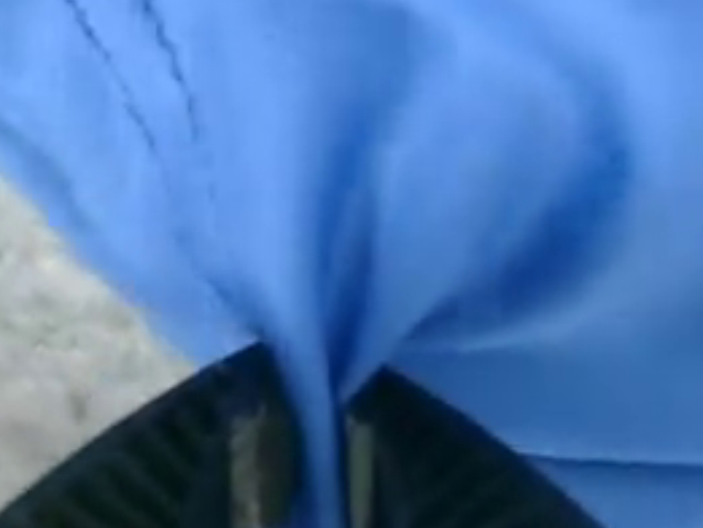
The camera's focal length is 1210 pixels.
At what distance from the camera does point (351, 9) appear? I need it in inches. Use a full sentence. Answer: The range from the camera to point (351, 9) is 4.6 in.
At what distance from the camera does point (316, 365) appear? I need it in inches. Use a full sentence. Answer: The range from the camera to point (316, 365) is 5.2 in.
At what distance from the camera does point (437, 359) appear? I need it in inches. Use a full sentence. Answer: The range from the camera to point (437, 359) is 5.5 in.
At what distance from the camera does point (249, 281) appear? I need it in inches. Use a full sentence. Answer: The range from the camera to point (249, 281) is 5.1 in.
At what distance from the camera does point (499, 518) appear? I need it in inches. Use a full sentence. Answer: The range from the camera to point (499, 518) is 4.2 in.
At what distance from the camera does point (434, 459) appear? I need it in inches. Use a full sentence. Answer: The range from the camera to point (434, 459) is 4.5 in.
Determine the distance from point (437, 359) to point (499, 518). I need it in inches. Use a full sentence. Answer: From point (437, 359) to point (499, 518) it is 1.4 in.
